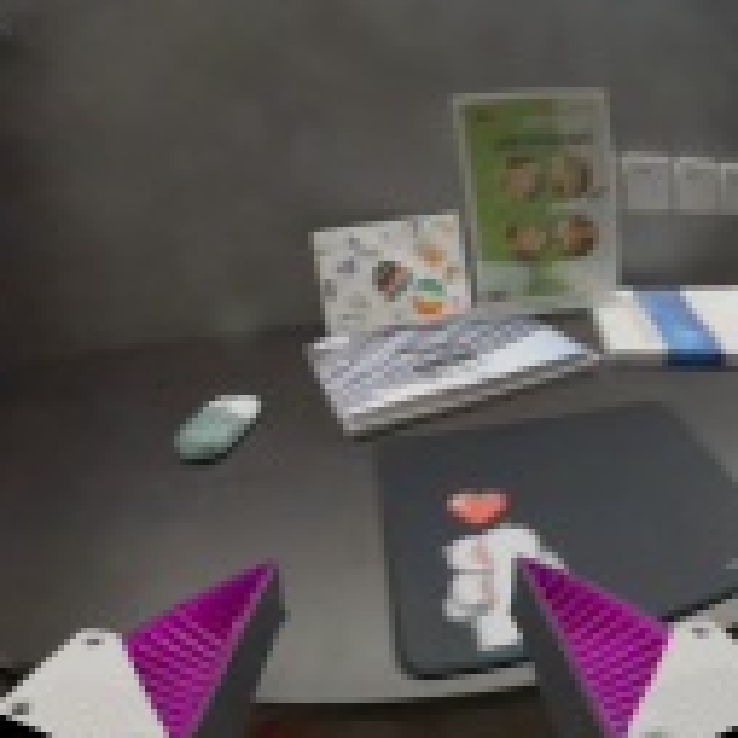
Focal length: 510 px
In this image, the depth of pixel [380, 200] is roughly 710 millimeters.
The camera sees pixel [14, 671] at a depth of 251 millimeters.
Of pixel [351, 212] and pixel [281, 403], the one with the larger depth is pixel [351, 212].
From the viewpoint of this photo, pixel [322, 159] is 687 millimeters away.
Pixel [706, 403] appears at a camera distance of 452 millimeters.
